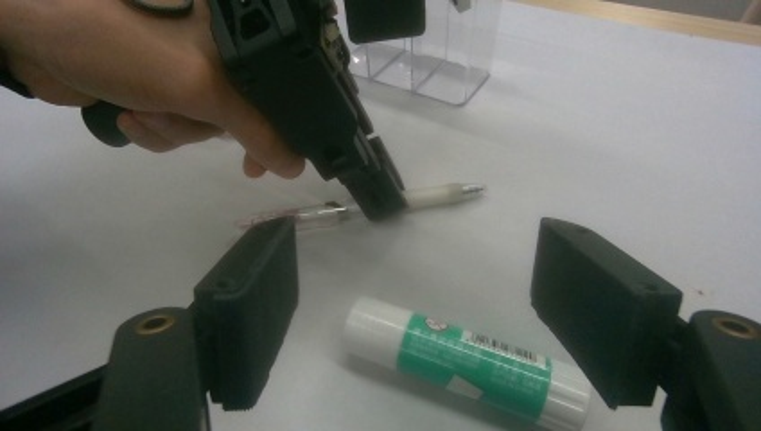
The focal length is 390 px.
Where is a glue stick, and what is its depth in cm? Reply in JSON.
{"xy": [535, 387], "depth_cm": 14.1}
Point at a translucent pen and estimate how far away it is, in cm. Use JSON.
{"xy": [329, 214], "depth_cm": 23.1}
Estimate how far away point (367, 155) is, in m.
0.18
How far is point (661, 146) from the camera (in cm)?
25.8
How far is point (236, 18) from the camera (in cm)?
12.2
